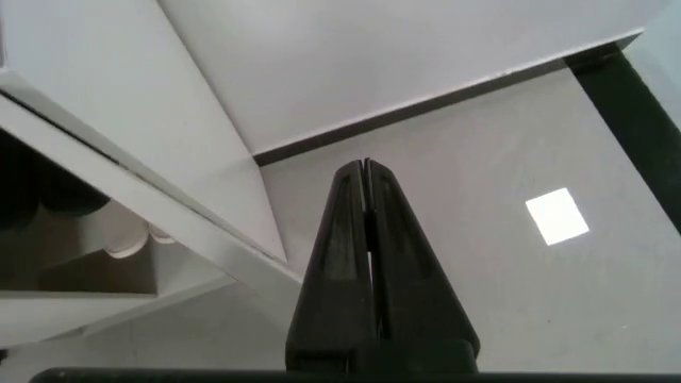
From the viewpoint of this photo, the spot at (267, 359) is 30.8 inches away.
